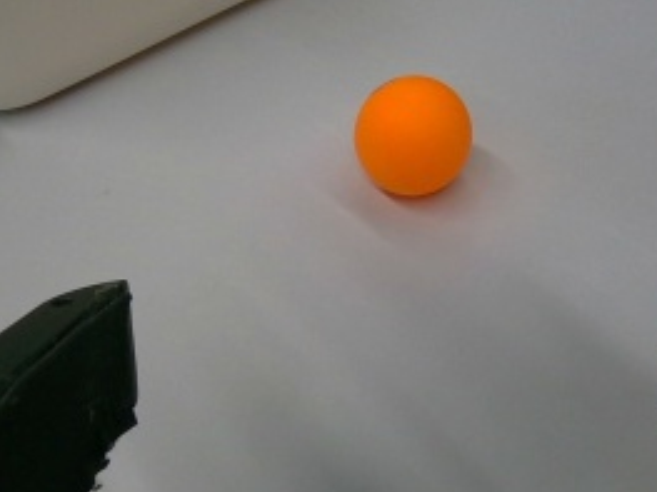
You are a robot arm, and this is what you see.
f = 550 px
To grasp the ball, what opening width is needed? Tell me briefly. About 3.8 cm.
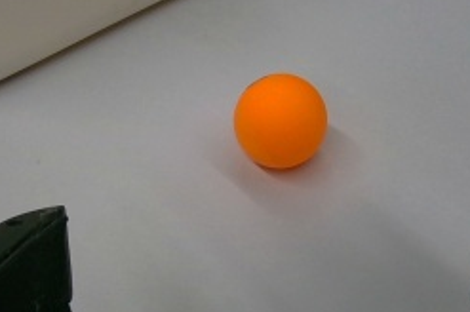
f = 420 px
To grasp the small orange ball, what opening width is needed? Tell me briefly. About 3.9 cm.
